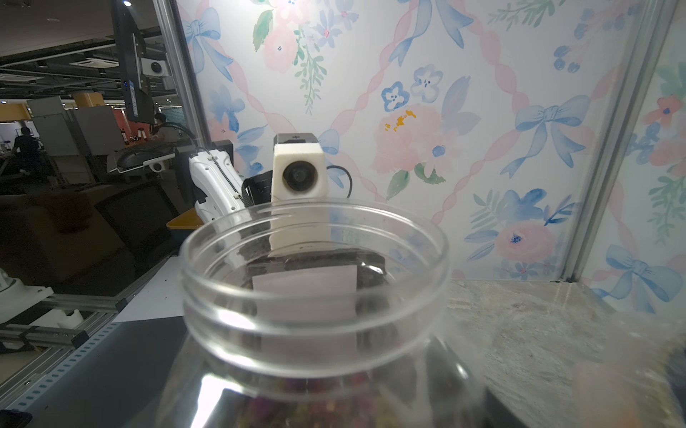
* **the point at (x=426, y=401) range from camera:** 2.4 in
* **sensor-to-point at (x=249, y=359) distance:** 3.8 in
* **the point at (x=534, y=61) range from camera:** 21.0 in
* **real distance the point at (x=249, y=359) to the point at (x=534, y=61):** 29.7 in
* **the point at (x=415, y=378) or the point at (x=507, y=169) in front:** The point at (x=415, y=378)
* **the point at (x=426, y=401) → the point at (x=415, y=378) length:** 0.4 in
